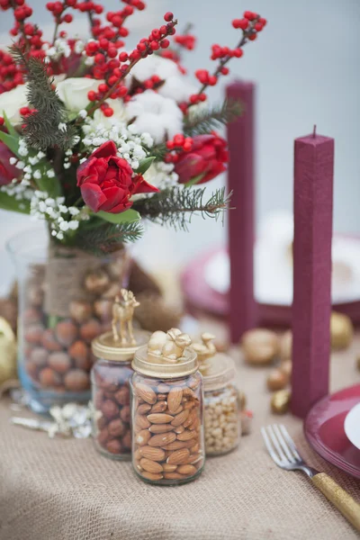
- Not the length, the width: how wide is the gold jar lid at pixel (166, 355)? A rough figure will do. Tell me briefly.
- Just about 5 centimeters.
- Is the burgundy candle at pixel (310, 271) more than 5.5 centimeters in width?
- no
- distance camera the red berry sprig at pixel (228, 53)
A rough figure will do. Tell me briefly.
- 95 centimeters, roughly.
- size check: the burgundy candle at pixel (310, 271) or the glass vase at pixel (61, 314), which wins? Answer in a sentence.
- The burgundy candle is physically larger.
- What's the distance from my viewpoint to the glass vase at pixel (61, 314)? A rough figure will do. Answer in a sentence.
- The depth is 101 centimeters.
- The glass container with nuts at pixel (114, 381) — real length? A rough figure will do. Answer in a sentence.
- I make the glass container with nuts at pixel (114, 381) about 15 centimeters.
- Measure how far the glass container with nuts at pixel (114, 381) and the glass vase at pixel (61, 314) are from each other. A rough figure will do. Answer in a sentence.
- They're about 10 centimeters apart.
